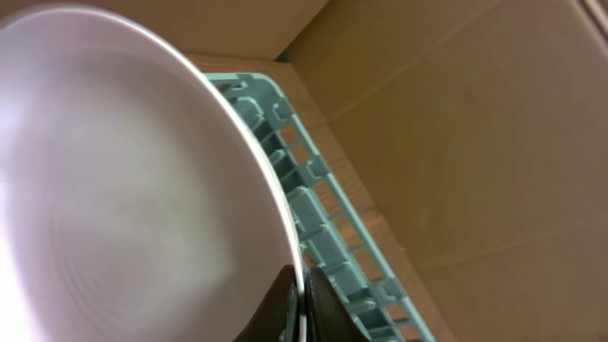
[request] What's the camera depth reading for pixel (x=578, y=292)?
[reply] 477 mm
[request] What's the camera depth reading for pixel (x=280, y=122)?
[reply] 430 mm
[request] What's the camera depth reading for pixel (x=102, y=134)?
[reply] 117 mm
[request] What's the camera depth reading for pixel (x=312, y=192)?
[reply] 422 mm
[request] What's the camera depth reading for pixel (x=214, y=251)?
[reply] 114 mm
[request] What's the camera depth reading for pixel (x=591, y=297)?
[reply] 470 mm
